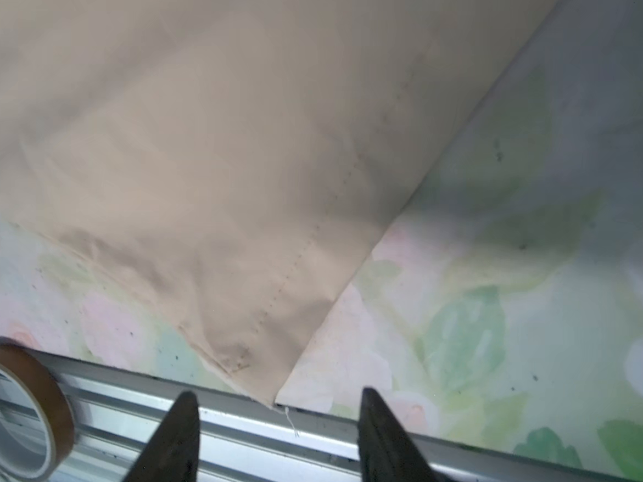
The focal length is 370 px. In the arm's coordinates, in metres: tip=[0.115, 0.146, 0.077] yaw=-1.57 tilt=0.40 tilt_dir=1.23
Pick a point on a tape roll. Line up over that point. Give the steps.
Tape roll: pixel (28, 462)
Where the gripper would land: (327, 271)
Gap right in the picture ≈ -0.209 m
Gap up in the picture ≈ -0.183 m
Picture right, in the arm's axes = (cos(yaw), sin(yaw)) = (cos(-1.57), sin(-1.57)) = (0.001, -1.000)
Picture up, in the arm's axes = (-sin(yaw), cos(yaw)) = (1.000, 0.001)
Move = gap right × picture right + gap up × picture up = -0.209 × (0.001, -1.000) + (-0.183) × (1.000, 0.001) = (-0.183, 0.209) m
Target = tip + move = (0.115, 0.146) + (-0.183, 0.209) = (-0.068, 0.355) m
Distance to move = √((-0.183)² + 0.209²) = 0.278 m
Lined up before the move (within 0.02 m)? 0.278 ≥ 0.02, so no
